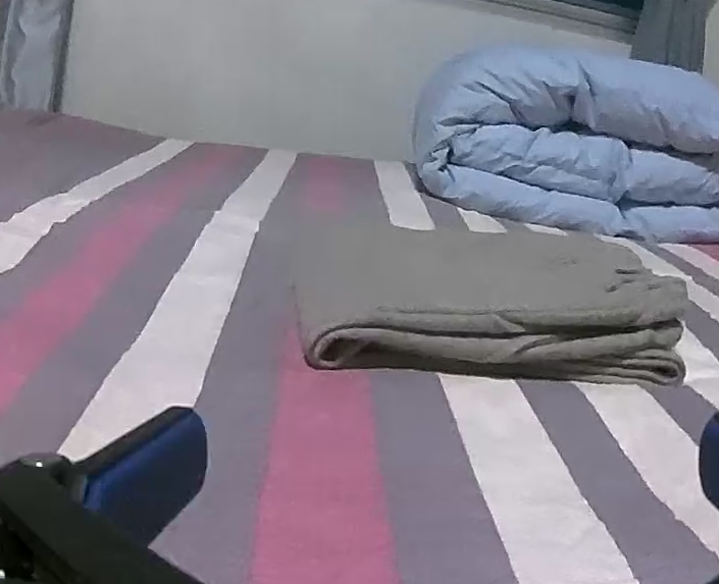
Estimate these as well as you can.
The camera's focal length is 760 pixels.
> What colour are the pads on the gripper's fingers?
Dark blue
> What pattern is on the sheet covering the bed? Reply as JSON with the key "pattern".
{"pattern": "stripes"}
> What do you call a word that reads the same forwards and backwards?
A palindrome
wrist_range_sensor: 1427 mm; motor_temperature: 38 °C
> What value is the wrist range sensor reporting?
1427 mm
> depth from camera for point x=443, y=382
0.488 m.
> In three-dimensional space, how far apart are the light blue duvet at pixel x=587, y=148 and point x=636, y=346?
0.620 m.
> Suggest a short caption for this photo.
Folded cloth and bedding on a bed
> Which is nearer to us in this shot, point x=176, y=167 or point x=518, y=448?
Point x=518, y=448.
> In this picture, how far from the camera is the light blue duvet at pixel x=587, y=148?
1.085 m.
